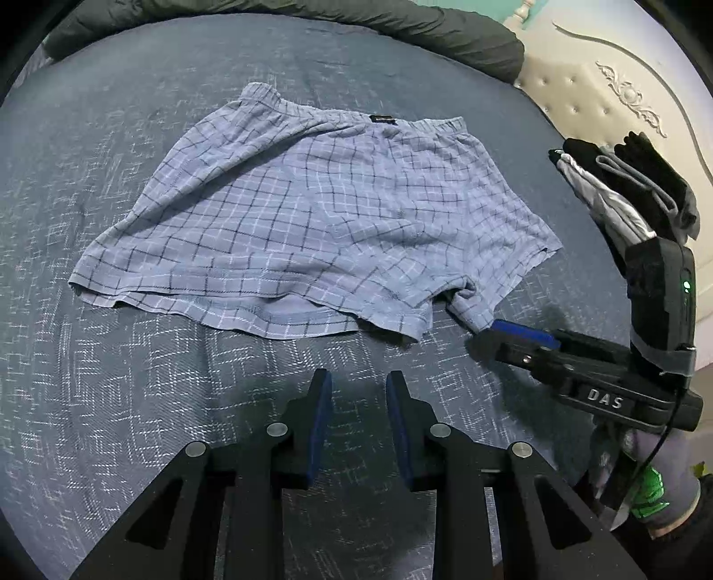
Of the two, the spot at (x=192, y=445) and the dark blue patterned bedsheet @ (x=133, y=401), which is closest to the camera?
(a) the dark blue patterned bedsheet @ (x=133, y=401) (b) the spot at (x=192, y=445)
b
Would the spot at (x=327, y=246) be more than 10 in from the camera in this shot?
(a) No (b) Yes
a
How much farther into the scene does the spot at (x=495, y=267) lie than the spot at (x=141, y=304)?
(a) 15.5 in (b) 7.9 in (c) 30.6 in (d) 4.0 in
d
In this picture, how far from the camera is the spot at (x=470, y=445)?
(a) 2.6 in (b) 5.1 in
a
I need the actual distance from the spot at (x=470, y=445) to the dark blue patterned bedsheet @ (x=133, y=401), not the on-screen one.
(a) 10.2 in (b) 3.0 in (c) 1.6 in (d) 5.5 in
d
Guess how far the spot at (x=545, y=172) is from the lens.
(a) 15.9 in (b) 35.0 in (c) 23.6 in
a
Please report the distance between the lens and the spot at (x=472, y=341).
(a) 6.7 in (b) 3.5 in
a
